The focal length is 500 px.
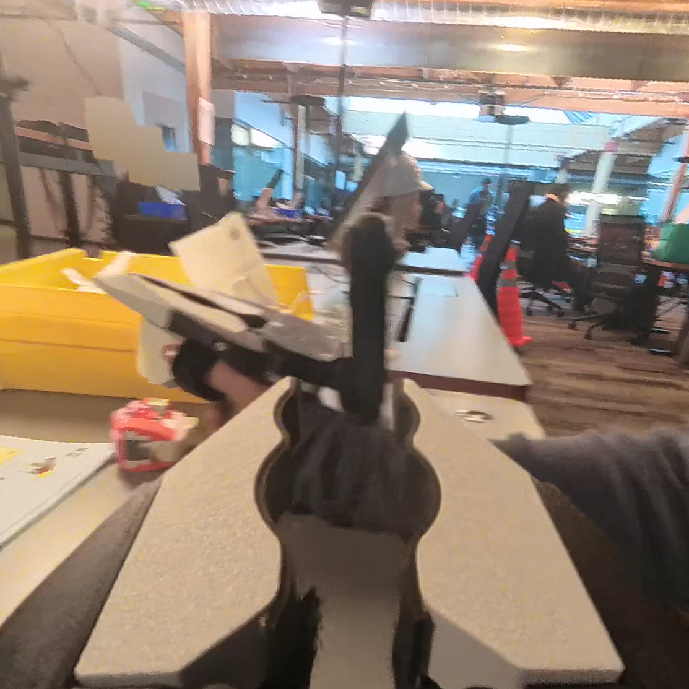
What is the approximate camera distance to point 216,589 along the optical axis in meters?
0.07

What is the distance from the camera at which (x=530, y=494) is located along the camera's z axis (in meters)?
0.09

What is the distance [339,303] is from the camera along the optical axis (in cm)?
97.3

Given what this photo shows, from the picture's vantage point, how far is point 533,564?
0.07 metres

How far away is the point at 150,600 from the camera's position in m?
0.07

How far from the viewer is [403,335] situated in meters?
0.80

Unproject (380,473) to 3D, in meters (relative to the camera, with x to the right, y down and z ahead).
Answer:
(0.022, 0.079, 0.287)

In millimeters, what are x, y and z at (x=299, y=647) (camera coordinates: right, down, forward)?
(-20, 134, 198)

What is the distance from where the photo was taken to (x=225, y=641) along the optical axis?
0.06 meters

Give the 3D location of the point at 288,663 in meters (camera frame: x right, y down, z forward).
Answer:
(-0.024, 0.136, 0.190)

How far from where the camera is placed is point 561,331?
464.8 cm

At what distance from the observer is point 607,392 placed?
2990 mm
